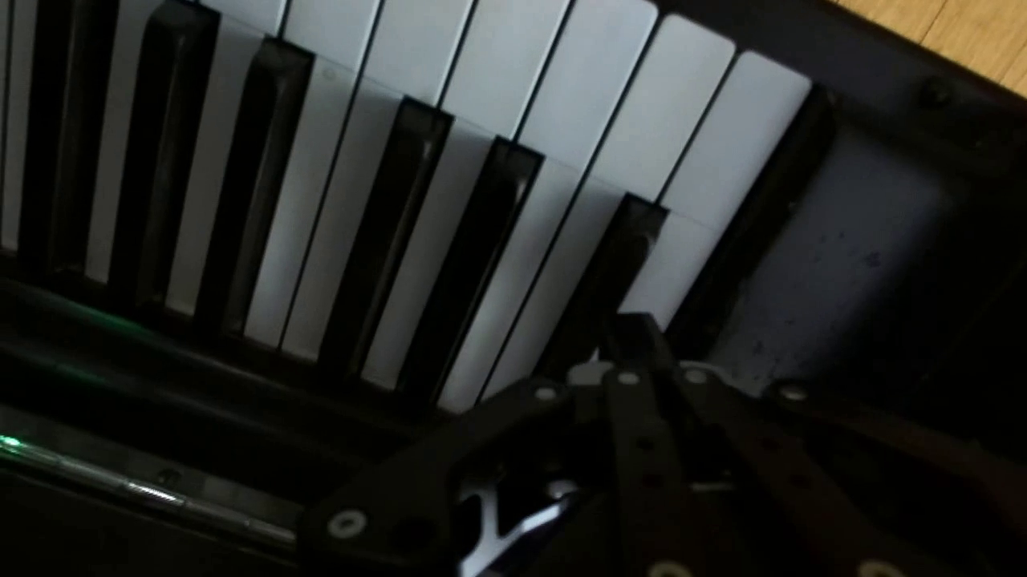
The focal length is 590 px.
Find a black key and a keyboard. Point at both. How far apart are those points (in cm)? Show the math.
Black key: pixel (279, 69), depth ≈ 16.4 cm
Keyboard: pixel (387, 183), depth ≈ 17.8 cm
Offset in the image plane ≈ 4.0 cm
Depth offset = 17.8 - 16.4 = 1.4 cm
Distance = sqrt(offset in the image plane^2 + depth offset^2) = sqrt(4.0^2 + 1.4^2) = 4.2 cm
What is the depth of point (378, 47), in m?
0.165
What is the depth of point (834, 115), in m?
0.162
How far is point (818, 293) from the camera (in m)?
0.181
